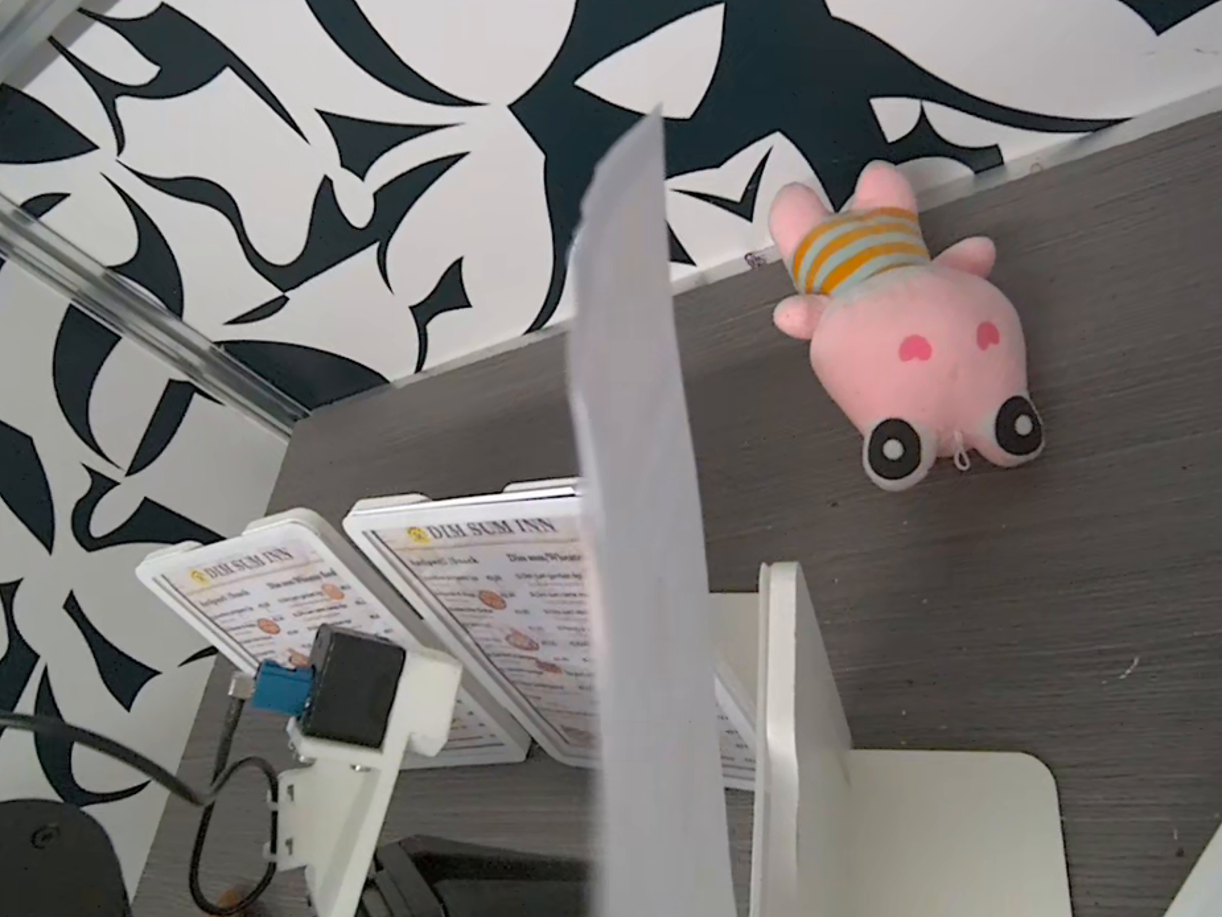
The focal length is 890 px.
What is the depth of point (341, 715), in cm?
28.2
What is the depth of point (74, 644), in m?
0.805
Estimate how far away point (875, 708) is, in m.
0.466
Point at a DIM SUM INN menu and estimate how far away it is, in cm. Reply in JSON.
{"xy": [267, 584], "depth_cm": 51.1}
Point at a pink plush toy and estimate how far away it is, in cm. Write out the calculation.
Position in the image: (910, 327)
Opposite edges: (811, 348), (1006, 298)
Size in the image = √((1006 - 811)² + (348 - 298)²) = 201 px
Real size ≈ 10.4 cm
Depth = focal length · real size / size in the image = 890 · 10.4 / 201 = 46.0 cm
